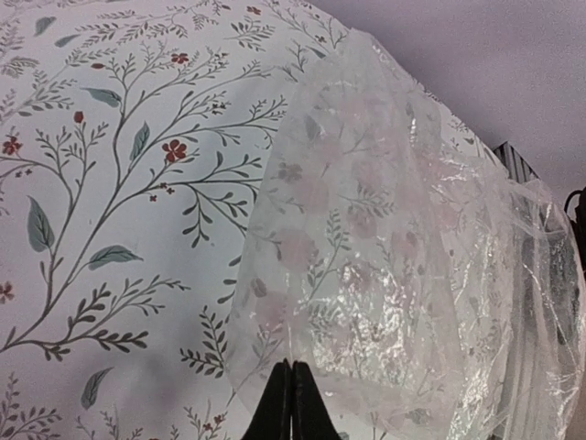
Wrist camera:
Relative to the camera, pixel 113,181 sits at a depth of 0.15 meters.
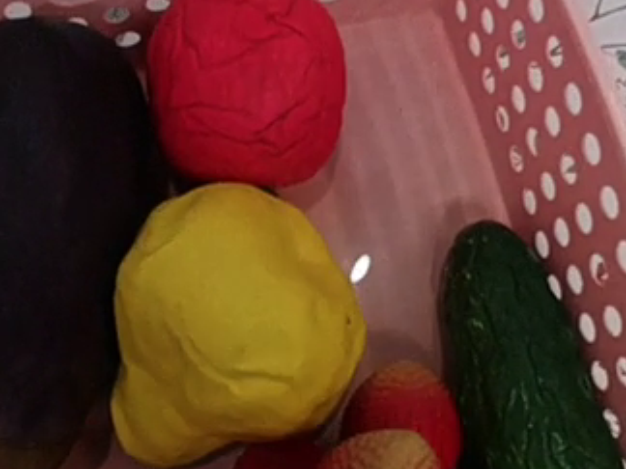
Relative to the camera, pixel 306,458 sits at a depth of 0.18 meters.
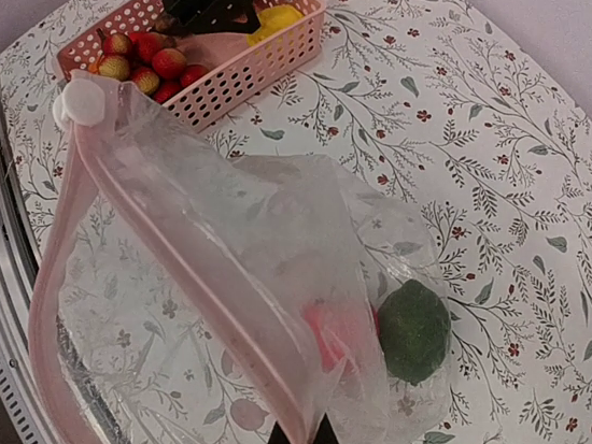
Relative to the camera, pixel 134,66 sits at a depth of 0.37 meters.
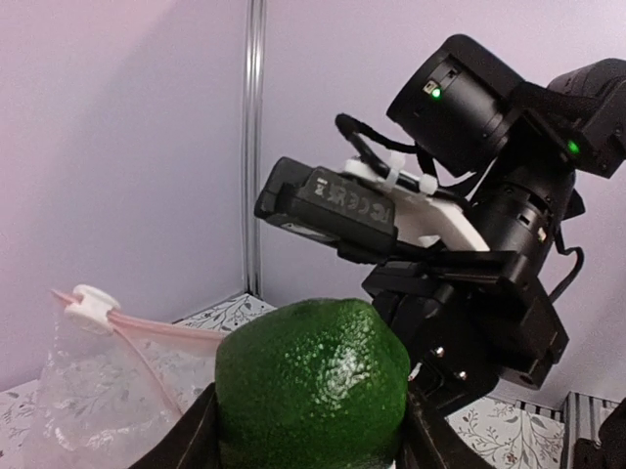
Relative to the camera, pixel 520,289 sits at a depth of 0.10 meters.
